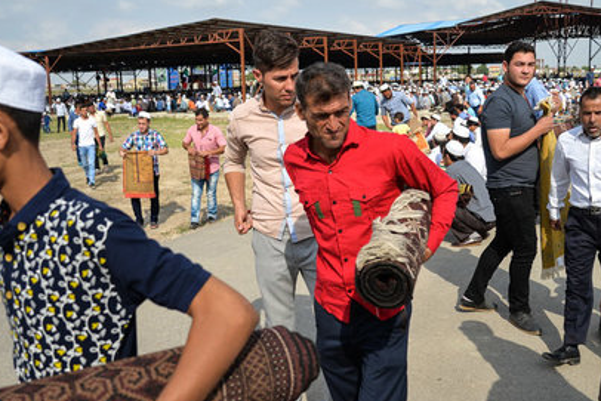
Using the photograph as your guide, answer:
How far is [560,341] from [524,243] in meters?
0.89

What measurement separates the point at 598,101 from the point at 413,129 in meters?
6.02

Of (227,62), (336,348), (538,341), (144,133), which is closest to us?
(336,348)

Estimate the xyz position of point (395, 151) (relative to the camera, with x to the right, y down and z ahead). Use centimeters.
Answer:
(45, -23, 269)

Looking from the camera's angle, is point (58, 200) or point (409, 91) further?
point (409, 91)

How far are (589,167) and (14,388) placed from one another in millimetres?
4326

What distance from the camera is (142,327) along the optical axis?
537 centimetres

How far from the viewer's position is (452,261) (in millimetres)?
7167

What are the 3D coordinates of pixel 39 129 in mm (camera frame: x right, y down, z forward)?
(-651, -176, 1474)

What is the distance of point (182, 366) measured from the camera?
126 cm

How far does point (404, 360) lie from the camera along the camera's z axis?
8.68 ft

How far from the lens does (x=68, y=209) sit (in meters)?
1.43

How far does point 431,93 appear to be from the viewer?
3594 cm

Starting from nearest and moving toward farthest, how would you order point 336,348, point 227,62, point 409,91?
point 336,348 → point 409,91 → point 227,62

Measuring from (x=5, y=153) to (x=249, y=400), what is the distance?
0.85m

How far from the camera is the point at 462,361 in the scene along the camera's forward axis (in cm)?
447

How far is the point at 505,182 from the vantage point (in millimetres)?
4837

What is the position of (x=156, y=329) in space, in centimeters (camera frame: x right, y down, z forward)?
(-133, 119, 532)

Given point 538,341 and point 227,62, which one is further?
point 227,62

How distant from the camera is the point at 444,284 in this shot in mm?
6316

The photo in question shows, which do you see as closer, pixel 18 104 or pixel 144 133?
pixel 18 104

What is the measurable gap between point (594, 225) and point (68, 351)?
4133 mm

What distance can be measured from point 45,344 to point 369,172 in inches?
63.6
